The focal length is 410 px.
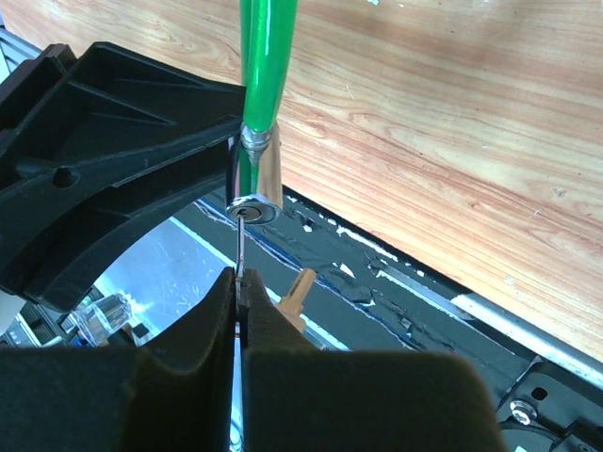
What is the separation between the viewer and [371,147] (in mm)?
247

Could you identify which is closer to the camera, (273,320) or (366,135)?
(273,320)

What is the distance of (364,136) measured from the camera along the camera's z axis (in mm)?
247

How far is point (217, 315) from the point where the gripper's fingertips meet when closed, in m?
0.054

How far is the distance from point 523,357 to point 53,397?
27.4 centimetres

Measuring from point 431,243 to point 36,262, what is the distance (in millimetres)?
210

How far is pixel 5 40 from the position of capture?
585mm

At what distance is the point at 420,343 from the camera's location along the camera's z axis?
29.7 cm

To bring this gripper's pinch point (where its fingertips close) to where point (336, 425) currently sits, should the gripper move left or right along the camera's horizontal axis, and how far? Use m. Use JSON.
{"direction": "right", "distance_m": 0.024}

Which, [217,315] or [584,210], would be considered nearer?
[217,315]

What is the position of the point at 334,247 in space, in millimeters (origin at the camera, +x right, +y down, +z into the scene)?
(24, 16, 310)

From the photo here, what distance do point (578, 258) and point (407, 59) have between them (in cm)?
12.5

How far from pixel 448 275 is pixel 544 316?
5.1cm

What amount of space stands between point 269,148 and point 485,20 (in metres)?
0.111

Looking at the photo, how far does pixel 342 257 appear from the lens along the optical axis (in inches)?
12.21

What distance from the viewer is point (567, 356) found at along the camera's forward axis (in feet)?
0.760

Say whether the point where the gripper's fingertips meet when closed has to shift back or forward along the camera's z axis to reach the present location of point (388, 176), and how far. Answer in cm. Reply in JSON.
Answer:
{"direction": "forward", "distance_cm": 10.1}

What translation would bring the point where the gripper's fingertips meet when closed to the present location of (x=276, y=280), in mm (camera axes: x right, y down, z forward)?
(-3, 32, 234)

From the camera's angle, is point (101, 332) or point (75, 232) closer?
point (75, 232)

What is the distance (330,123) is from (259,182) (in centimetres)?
12.7

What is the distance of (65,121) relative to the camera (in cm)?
15.0

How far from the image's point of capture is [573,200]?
0.630ft

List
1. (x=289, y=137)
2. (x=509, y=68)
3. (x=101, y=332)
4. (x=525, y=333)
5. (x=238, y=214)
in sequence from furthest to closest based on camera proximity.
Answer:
1. (x=101, y=332)
2. (x=289, y=137)
3. (x=525, y=333)
4. (x=509, y=68)
5. (x=238, y=214)

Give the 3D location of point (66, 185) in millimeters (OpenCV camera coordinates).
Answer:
(-84, -15, 136)

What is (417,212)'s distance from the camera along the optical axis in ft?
0.814

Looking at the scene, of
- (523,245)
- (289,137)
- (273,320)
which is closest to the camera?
(273,320)

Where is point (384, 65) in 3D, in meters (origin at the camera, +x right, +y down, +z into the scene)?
(0.043, -0.085, 0.218)
